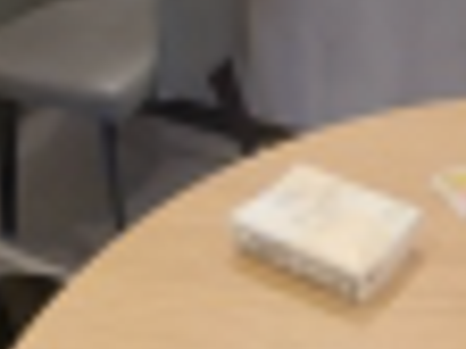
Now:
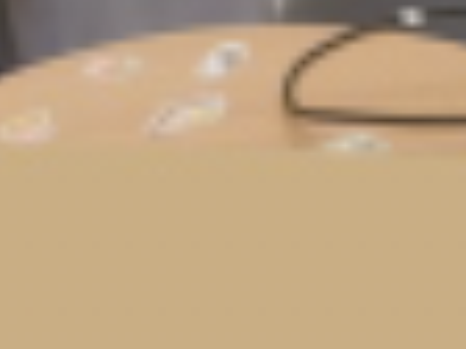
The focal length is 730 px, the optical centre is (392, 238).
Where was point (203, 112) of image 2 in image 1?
out of view
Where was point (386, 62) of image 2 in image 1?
out of view
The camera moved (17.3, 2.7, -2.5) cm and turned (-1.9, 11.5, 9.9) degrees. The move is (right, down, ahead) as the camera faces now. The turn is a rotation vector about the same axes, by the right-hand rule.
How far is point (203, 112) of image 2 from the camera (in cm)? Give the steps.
Match in image 1: out of view, so can't triangulate
Depth ≈ 39.3 cm
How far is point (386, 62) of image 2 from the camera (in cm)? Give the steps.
Match in image 1: out of view, so can't triangulate
Depth ≈ 44.4 cm
